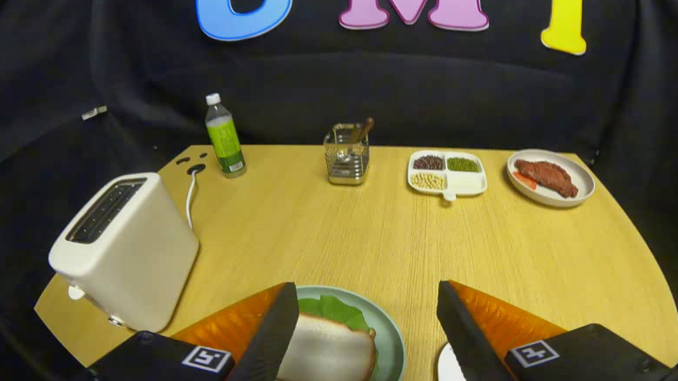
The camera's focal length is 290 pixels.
Checking: how far is the green plate located at x=390, y=365 from my camera right now (millimeters)? Leave out the unit.

247

Give the depth of the green-labelled bottle located at x=224, y=137 relative to the camera. Give it in millimeters. Leave out the unit.

576

For this image, determine the depth of point x=209, y=308. Give it in millimeters. Leave out the unit.

335

Would you say point x=175, y=305 or point x=476, y=75 is farther from the camera?

point x=476, y=75

Check: point x=171, y=349 nearer than 30 mm to camera? Yes or no?

no

Give the depth of point x=192, y=287 relative to the camera. Give it in millimeters. Leave out the unit.

365

How far does the green plate located at x=390, y=365 sit from the green-labelled bottle located at x=224, y=137 (millimeters)? Leave out the unit.

560

